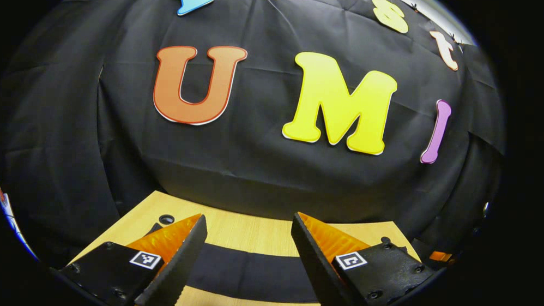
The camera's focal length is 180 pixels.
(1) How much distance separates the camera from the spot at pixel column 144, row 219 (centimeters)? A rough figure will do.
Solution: About 42 centimeters.
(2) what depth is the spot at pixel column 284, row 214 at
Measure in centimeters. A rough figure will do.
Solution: Its depth is about 61 centimeters.
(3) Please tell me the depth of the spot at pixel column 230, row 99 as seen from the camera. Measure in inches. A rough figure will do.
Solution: It's 19 inches away.
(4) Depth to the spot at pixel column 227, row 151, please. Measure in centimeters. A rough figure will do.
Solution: Its depth is about 52 centimeters.
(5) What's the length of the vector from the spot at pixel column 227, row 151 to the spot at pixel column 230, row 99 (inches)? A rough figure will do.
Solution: 7 inches or so.
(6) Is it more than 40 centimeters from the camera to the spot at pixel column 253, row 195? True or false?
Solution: True
